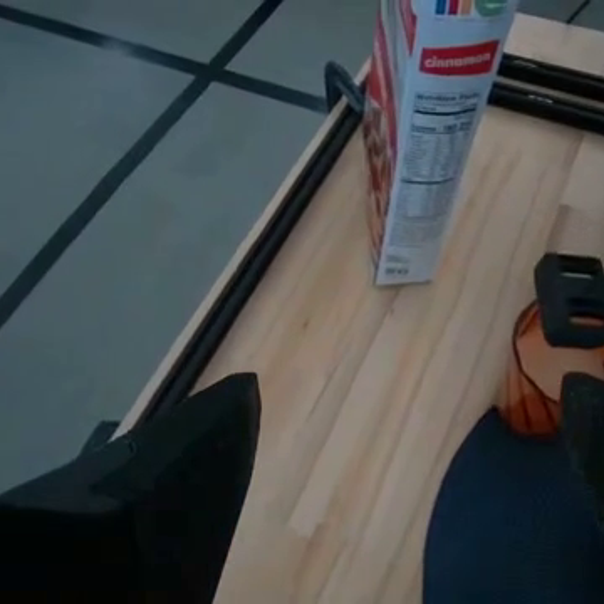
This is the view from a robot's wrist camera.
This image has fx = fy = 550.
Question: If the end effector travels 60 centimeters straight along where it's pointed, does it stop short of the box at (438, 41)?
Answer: no

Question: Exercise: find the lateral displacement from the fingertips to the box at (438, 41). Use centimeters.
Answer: right by 2.5 centimeters

